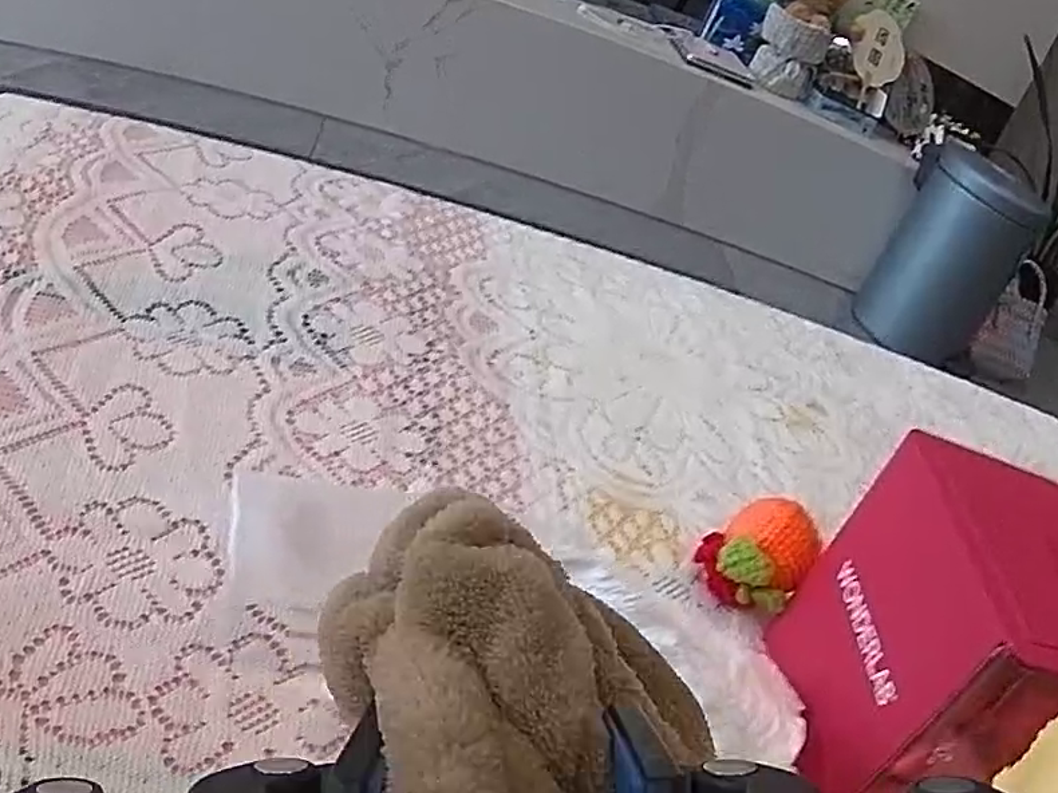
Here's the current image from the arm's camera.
### i need the depth for the brown plush toy seen at (497, 732)
12.9 centimeters

### i need the depth for the small orange crochet toy seen at (760, 551)
39.4 centimeters

### I'd like to know the width of the small orange crochet toy seen at (760, 551).
5.5 centimeters

### distance from the small orange crochet toy seen at (760, 551) to the brown plush toy seen at (497, 732)?
28.3 centimeters

